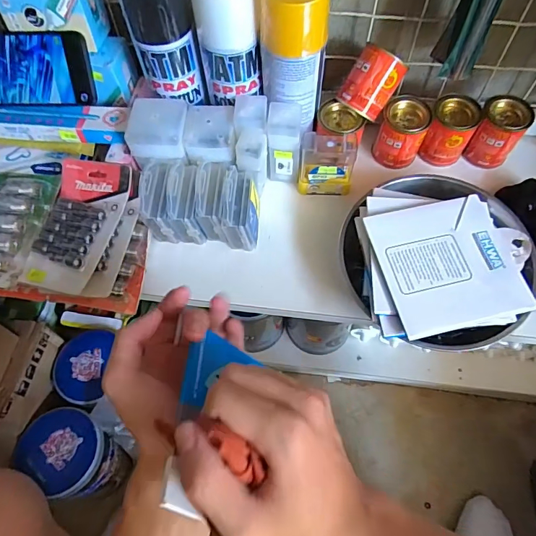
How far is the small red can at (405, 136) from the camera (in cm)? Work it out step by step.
Endpoints: (412, 96), (390, 168)
Physical size ≈ 9.2 cm
Size in pixels = √((412 − 390)² + (168 − 96)²) = 75 px
Focal length ≈ 410 px
Distance = focal length × physical size / size in pixels = 410 × 9.2 / 75 = 50.3 cm
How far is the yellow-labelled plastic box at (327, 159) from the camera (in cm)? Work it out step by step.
Endpoints: (327, 135), (327, 195)
Physical size ≈ 6.9 cm
Size in pixels = 195 − 135 = 60 px
Distance = focal length × physical size / size in pixels = 410 × 6.9 / 60 = 47.1 cm
